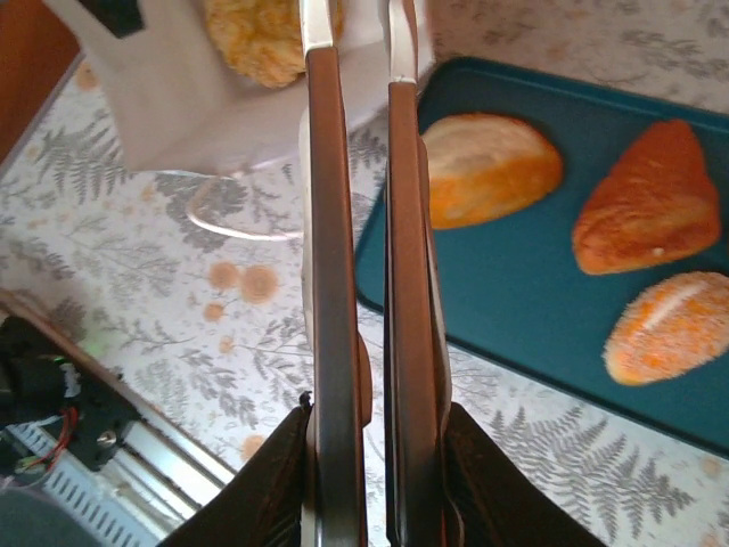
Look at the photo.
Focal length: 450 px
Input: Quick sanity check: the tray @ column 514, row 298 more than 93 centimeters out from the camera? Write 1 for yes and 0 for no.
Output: 0
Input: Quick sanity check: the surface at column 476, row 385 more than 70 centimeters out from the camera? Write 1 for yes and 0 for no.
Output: 0
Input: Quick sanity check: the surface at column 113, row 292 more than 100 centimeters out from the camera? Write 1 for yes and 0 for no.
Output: 0
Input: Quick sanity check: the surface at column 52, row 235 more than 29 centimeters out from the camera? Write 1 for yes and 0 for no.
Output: 1
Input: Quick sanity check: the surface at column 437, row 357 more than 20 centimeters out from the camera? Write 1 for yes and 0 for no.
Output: 0
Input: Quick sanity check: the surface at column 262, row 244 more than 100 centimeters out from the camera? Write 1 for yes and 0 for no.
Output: 0
